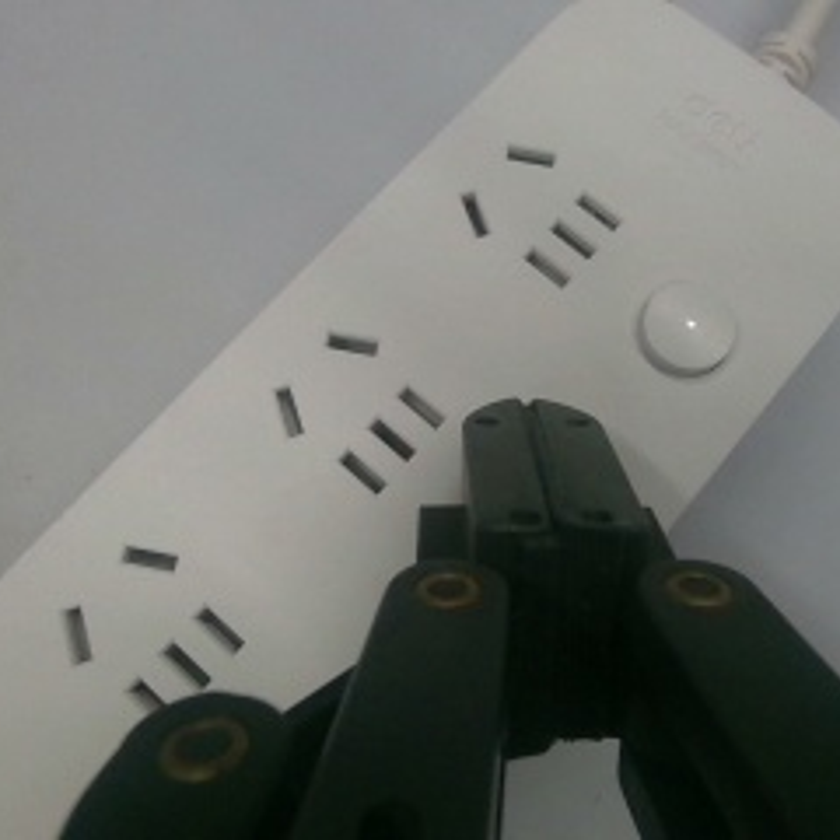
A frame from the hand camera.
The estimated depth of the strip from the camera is 11 centimeters.
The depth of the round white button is 11 centimeters.
